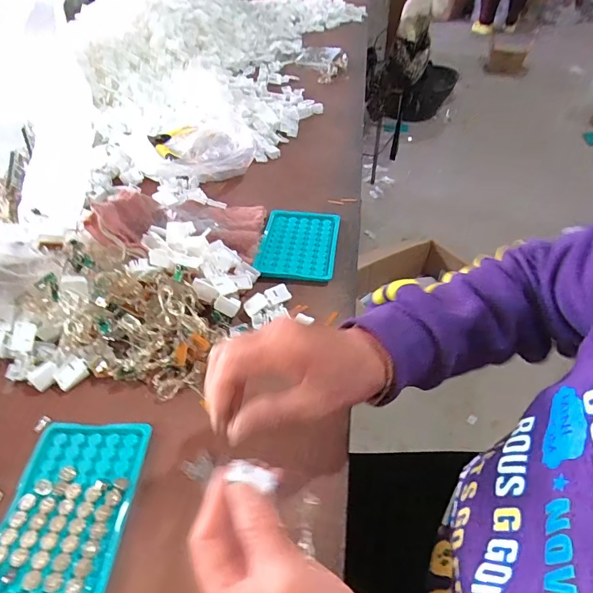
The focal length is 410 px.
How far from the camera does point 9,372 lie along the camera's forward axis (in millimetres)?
404

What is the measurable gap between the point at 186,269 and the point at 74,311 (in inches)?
4.64

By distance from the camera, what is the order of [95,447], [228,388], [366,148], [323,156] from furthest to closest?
1. [366,148]
2. [323,156]
3. [95,447]
4. [228,388]

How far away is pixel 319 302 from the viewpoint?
46.7cm

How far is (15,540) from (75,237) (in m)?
0.29

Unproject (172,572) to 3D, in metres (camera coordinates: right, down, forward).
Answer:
(-0.086, 0.191, 0.286)

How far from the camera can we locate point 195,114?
74.9cm

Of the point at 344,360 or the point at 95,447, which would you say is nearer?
the point at 344,360

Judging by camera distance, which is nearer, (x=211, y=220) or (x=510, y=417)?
(x=211, y=220)

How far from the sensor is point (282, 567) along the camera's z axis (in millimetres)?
228

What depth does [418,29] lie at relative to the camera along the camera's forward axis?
1606mm

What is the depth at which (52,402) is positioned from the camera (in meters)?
0.39

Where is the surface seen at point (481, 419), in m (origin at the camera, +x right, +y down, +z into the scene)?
(0.513, 0.341, 1.162)

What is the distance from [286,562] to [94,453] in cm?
20.5

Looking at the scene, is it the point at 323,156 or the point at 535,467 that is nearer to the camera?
the point at 535,467

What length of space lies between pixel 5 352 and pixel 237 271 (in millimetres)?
251

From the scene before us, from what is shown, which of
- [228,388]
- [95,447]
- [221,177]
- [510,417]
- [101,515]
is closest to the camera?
[228,388]

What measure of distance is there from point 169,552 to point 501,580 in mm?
214

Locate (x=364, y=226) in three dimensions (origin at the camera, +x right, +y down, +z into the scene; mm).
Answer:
(273, -283, 1670)

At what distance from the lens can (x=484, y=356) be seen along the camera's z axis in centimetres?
35.9

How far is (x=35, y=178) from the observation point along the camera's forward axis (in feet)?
2.25

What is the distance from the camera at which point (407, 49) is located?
1574 mm
